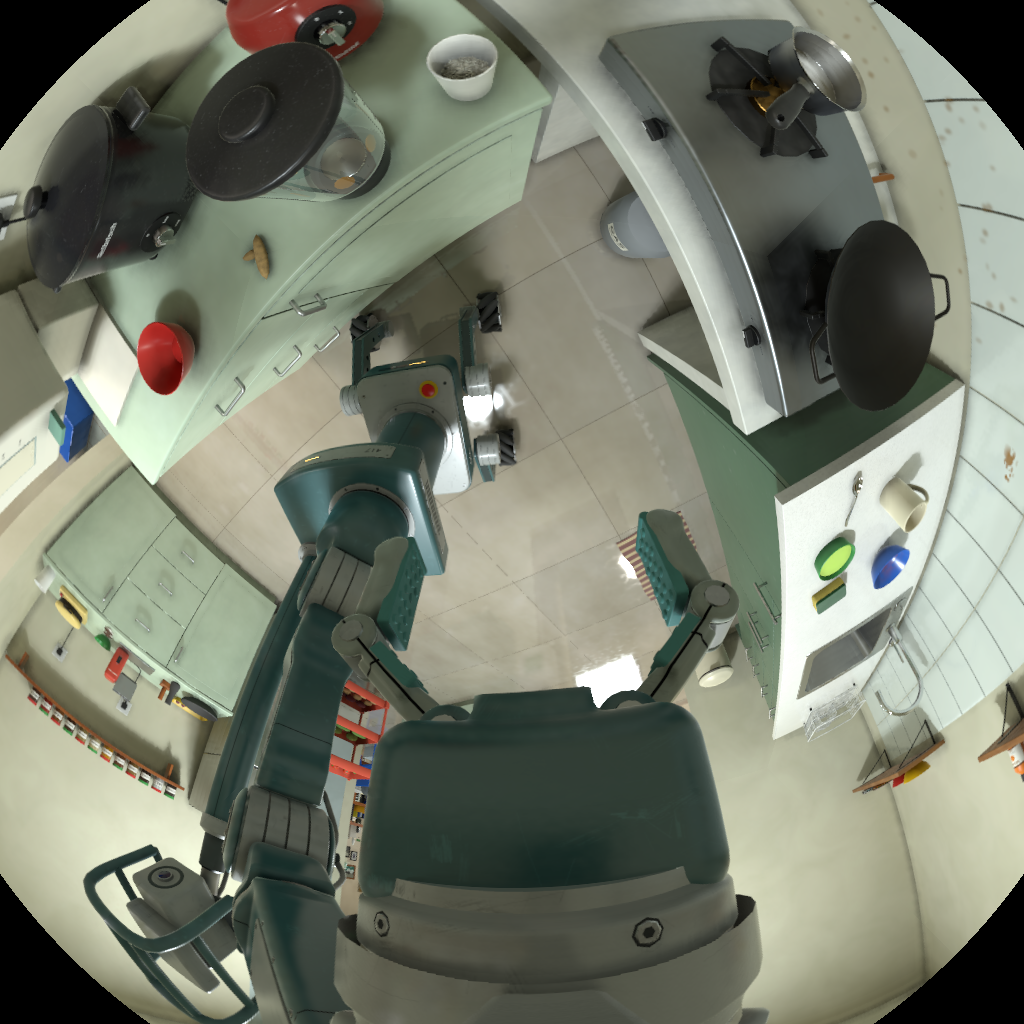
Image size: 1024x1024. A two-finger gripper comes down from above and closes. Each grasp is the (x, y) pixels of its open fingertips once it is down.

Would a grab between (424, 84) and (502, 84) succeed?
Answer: Yes

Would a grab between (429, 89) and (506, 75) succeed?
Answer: Yes

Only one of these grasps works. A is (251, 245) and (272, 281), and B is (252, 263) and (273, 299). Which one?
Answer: A

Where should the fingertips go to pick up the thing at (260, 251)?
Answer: [[253, 273], [272, 234]]

